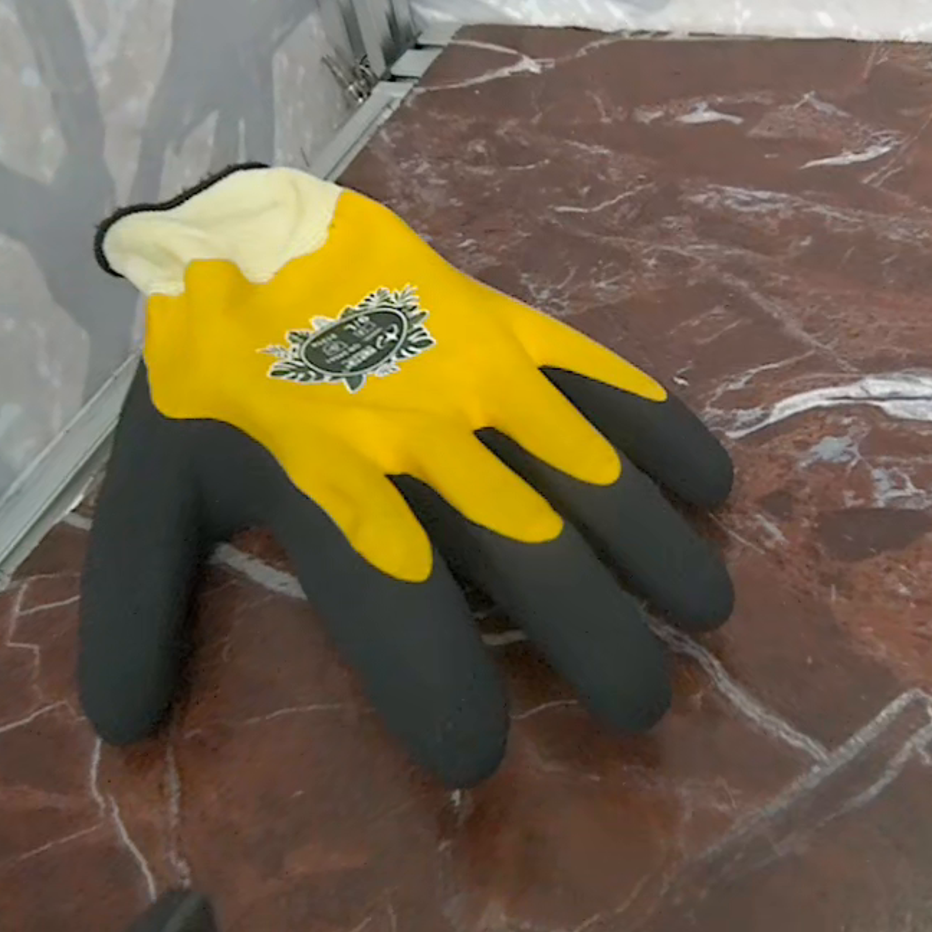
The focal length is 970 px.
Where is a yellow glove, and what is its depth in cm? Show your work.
Pixel: (363, 406)
Opposite edges: (111, 463), (726, 494)
Size in the image = √((726 - 111)² + (494 - 463)²) = 616 px
Actual size ≈ 15.3 cm
Depth = focal length × actual size / size in the image = 970 × 15.3 / 616 = 24.1 cm
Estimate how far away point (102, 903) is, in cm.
18.9
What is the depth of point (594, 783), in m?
0.195
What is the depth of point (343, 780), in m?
0.201
